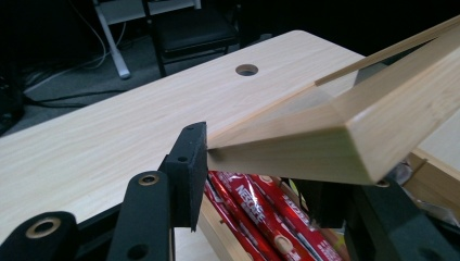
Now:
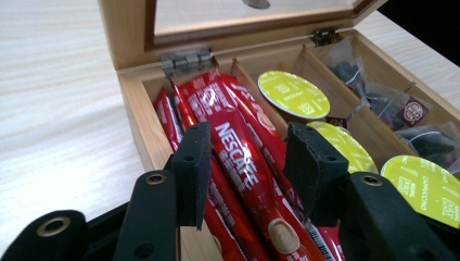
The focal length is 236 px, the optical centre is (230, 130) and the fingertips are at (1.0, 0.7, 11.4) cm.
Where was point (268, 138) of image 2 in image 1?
[267, 189]
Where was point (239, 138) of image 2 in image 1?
[250, 193]
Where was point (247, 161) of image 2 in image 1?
[257, 206]
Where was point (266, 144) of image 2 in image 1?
[267, 192]
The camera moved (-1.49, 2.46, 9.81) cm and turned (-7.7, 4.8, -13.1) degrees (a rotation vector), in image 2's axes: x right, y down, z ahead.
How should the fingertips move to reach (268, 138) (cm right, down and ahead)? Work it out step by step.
In image 1: (267, 189)
Lens distortion: small
With the camera's turn undone = (267, 189) rotated by (7.7, -4.8, 13.1) degrees = (236, 161)
Disparity in x = 236 - 268 = -32 px
Pixels from centre = 236 - 230 = 6 px
Depth = (focal length · move right - pixels from centre · move ahead) / disparity = (236 · (-1.49) - 6 · 9.81) / (-32) = (-351.64 - 58.86) / (-32) = -410.5 / (-32) = 12.8 cm
Right of the camera = (x - centre x) · depth / focal length = (268 - 230) · 12.8 / 236 = 2.1 cm
Down from the camera = (y - centre y) · depth / focal length = (138 - 130) · 12.8 / 236 = 0.4 cm
From the fingertips = (right, down, depth) - fingertips = (2.1, 0.4, 12.8) - (1.0, 0.7, 11.4) = (1.1, -0.3, 1.4) cm
Would closing now pinch that exact spot? maybe
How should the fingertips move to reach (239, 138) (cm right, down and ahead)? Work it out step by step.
In image 1: (250, 193)
Lens distortion: small
With the camera's turn undone = (250, 193) rotated by (7.7, -4.8, 13.1) degrees = (219, 161)
Disparity in y = 161 - 138 = 23 px
Pixels from centre = 161 - 130 = 31 px
Depth = (focal length · move down - pixels from centre · move ahead) / disparity = (236 · 2.46 - 31 · 9.81) / 23 = (580.56 - 304.11) / 23 = 276.45 / 23 = 12.0 cm
Right of the camera = (x - centre x) · depth / focal length = (239 - 230) · 12.0 / 236 = 0.5 cm
Down from the camera = (y - centre y) · depth / focal length = (138 - 130) · 12.0 / 236 = 0.4 cm
From the fingertips = (right, down, depth) - fingertips = (0.5, 0.4, 12.0) - (1.0, 0.7, 11.4) = (-0.5, -0.3, 0.6) cm
Would closing now pinch that exact spot? maybe
